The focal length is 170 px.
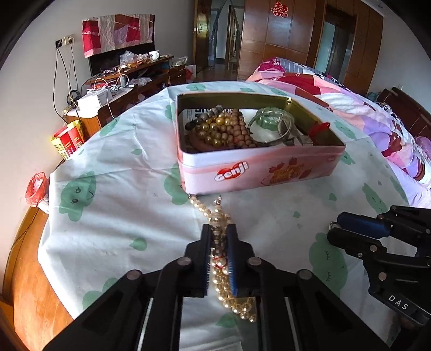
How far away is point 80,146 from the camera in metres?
0.840

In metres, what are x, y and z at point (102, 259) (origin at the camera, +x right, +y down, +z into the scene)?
(-0.083, 0.053, 0.091)

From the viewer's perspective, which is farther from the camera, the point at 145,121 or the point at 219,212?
the point at 145,121

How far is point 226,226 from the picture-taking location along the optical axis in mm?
111

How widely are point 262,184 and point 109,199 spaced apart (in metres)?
0.148

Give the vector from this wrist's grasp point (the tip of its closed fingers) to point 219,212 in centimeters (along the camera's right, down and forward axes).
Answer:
(0.2, -1.3, 0.2)

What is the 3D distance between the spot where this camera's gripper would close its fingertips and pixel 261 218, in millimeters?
41

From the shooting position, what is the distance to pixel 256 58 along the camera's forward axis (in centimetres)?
223.0

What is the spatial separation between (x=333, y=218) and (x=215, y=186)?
0.130 m

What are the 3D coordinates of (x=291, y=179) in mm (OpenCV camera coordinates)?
(79, -7, 167)

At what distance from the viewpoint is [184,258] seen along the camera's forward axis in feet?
0.257

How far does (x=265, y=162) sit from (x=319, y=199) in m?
0.081

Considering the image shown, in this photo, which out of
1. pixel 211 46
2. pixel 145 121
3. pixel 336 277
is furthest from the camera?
pixel 211 46

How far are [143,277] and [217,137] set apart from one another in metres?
0.149

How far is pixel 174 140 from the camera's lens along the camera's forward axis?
0.202 meters

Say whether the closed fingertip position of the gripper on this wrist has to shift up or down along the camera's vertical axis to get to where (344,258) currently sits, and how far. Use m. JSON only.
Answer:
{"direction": "down", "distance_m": 0.034}

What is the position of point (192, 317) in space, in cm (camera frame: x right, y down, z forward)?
(-1.5, 8.2, 8.0)

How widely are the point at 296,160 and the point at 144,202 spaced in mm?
148

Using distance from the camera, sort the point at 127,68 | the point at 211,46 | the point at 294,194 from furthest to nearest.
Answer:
the point at 211,46 → the point at 127,68 → the point at 294,194

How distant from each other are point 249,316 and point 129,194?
0.457ft

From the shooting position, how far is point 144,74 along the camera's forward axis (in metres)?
1.241

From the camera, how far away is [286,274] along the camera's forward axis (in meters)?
0.066

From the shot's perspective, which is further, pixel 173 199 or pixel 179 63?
pixel 179 63

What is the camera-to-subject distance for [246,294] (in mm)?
63

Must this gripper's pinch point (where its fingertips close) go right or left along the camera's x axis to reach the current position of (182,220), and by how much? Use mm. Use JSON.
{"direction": "left", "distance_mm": 29}

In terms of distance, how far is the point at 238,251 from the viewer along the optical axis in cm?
8.6

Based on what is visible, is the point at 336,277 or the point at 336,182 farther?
the point at 336,182
